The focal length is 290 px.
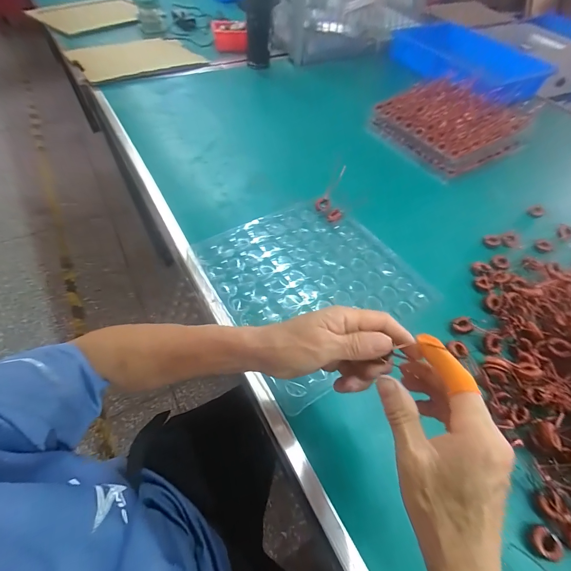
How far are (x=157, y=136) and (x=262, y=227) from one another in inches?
14.76

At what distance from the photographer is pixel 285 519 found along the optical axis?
0.835 meters

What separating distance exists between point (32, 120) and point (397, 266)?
2303 millimetres

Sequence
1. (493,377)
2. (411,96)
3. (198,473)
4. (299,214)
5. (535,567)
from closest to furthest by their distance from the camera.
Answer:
(535,567) → (493,377) → (198,473) → (299,214) → (411,96)

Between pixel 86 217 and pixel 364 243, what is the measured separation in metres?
1.460

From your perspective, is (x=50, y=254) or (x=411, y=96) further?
(x=50, y=254)

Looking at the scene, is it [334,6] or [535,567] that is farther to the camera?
[334,6]

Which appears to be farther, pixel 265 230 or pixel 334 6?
pixel 334 6

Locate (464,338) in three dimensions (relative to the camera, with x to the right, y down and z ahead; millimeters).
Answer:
(256, 75, 420)

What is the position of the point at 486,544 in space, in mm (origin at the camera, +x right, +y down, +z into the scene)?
(119, 153, 173)

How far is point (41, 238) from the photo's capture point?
1.305 meters

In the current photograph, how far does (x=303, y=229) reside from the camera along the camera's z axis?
1.694ft

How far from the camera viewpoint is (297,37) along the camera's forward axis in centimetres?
94.4

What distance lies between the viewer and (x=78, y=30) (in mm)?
955

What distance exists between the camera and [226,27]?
3.069ft

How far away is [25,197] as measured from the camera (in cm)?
151.2

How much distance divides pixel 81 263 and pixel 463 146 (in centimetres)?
143.2

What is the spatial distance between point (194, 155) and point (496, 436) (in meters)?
0.655

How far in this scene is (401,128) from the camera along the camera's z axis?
0.698 m

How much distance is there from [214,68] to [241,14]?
484 millimetres

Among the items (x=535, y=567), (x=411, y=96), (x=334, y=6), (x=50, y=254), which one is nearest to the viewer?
(x=535, y=567)

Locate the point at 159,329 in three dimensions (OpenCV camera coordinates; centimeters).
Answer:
(-13.7, 4.8, 31.8)

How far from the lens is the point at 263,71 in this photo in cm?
90.4
